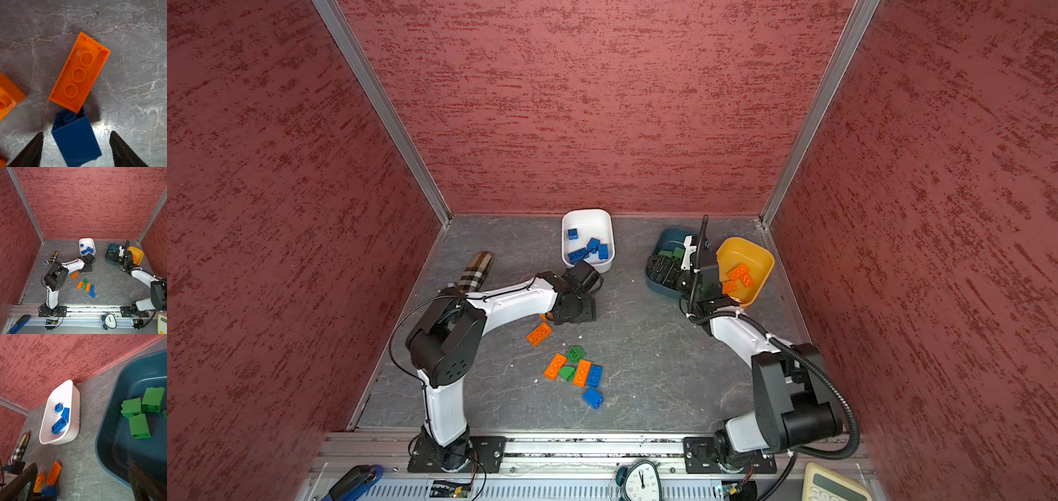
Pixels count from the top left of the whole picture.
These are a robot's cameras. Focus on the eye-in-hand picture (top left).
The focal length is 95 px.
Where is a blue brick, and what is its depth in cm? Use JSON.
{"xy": [74, 142], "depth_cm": 7.9}
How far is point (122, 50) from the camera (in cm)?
10.2
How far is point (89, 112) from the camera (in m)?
0.110
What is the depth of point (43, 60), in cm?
9.6
